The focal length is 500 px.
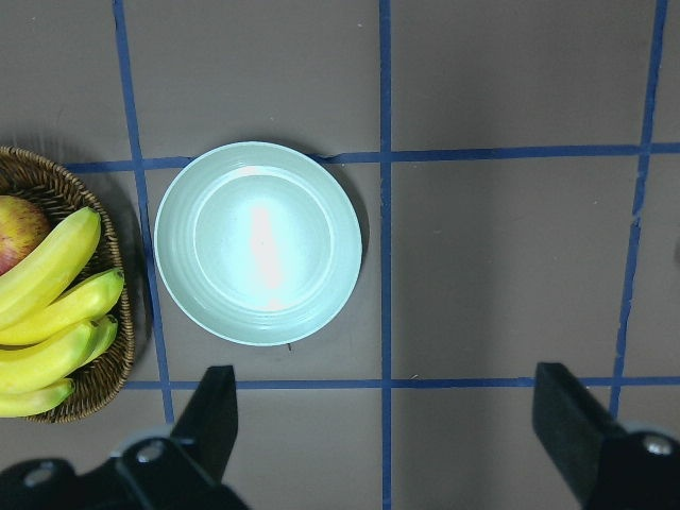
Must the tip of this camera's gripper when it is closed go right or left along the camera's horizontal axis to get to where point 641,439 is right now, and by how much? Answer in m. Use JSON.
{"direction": "right", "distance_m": 0.049}

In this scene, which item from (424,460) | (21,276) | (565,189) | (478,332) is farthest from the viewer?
(424,460)

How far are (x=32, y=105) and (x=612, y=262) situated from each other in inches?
22.62

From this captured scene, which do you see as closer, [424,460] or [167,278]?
[167,278]

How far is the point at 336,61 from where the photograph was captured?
1.464ft

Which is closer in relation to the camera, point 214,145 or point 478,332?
point 214,145

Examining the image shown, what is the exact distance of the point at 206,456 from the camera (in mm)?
116

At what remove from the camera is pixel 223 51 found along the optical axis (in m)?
0.448

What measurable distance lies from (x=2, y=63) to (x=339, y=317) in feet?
1.301

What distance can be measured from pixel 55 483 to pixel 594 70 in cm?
48.9

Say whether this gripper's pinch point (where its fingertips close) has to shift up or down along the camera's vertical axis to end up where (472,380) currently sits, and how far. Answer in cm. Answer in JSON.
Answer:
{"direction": "down", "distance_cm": 9.5}

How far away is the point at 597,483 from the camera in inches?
3.39

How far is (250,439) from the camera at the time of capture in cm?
54.7

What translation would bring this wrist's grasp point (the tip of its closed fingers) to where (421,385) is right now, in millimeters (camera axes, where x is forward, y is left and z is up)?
(364, -65, -100)

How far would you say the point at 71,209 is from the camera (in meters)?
0.478

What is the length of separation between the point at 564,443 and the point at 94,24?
498 mm

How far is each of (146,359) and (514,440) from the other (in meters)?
0.405

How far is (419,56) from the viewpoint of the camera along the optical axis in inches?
17.44

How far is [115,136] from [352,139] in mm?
224

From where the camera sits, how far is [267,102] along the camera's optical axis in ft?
1.501

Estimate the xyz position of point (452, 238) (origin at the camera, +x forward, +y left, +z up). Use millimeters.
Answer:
(483, -100, 14)

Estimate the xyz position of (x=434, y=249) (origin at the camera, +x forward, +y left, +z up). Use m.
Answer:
(0.486, -0.083, 0.004)

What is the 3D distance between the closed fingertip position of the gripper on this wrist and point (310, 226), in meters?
0.329

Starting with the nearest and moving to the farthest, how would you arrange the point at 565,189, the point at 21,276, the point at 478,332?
the point at 21,276 → the point at 565,189 → the point at 478,332

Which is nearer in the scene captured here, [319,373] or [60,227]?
[60,227]

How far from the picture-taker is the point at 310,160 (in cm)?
44.6

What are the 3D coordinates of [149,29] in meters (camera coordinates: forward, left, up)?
(0.445, 0.179, 0.201)
